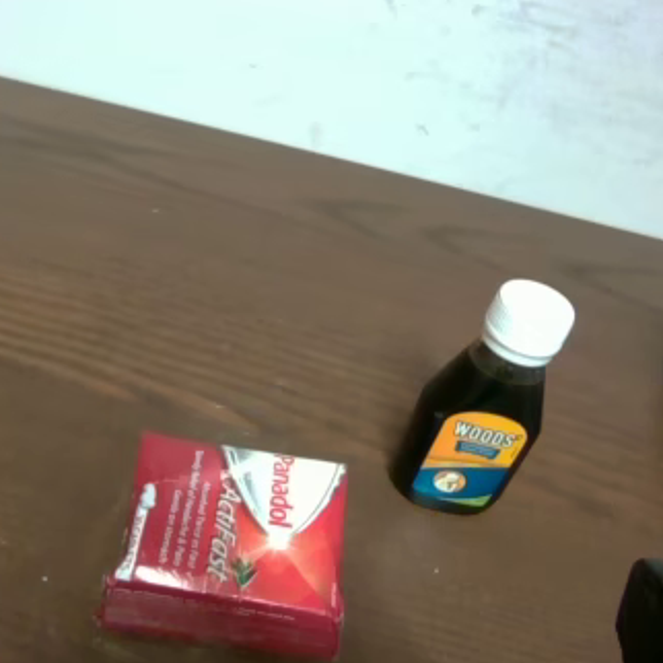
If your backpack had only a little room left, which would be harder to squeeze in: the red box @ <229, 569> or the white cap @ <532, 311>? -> The red box
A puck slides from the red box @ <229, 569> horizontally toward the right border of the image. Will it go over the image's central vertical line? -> Yes
